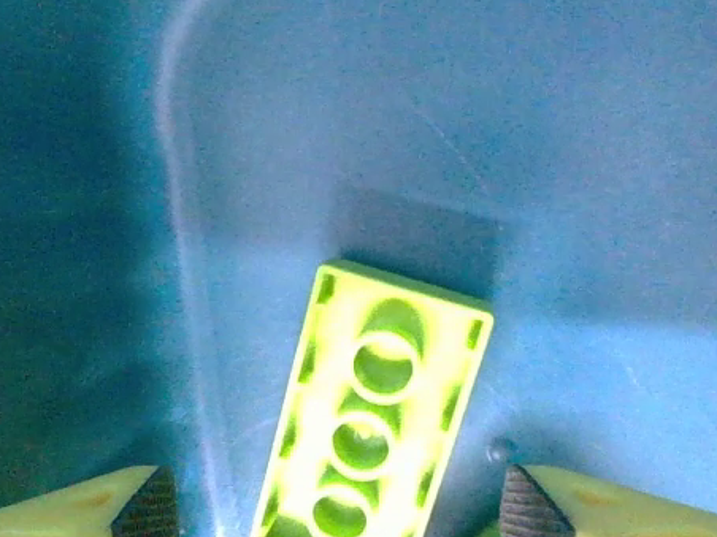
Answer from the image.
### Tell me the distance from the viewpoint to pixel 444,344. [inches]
Roughly 4.4 in.

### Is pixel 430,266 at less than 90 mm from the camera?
No.

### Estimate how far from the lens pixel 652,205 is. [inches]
4.3 in, roughly.

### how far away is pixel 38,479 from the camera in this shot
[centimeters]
Around 9.9 cm.

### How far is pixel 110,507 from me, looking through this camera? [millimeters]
Estimated at 74 mm.

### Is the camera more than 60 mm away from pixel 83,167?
Yes.

